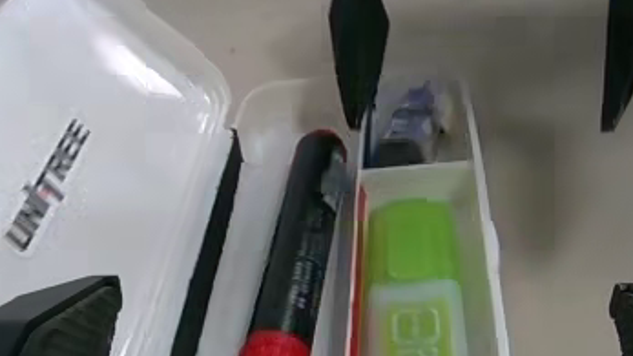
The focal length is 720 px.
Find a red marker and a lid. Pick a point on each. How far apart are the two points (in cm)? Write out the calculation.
Red marker: pixel (274, 355), depth ~ 19.5 cm
Lid: pixel (42, 145), depth ~ 19.1 cm
Difference across the image ~ 8.3 cm
Depth difference = 19.5 - 19.1 = 0.4 cm
Distance = sqrt(difference across the image**2 + depth difference**2) = sqrt(8.3**2 + 0.4**2) = 8.3 cm
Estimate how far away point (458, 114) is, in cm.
26.4
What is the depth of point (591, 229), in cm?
21.5
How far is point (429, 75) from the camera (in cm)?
28.2
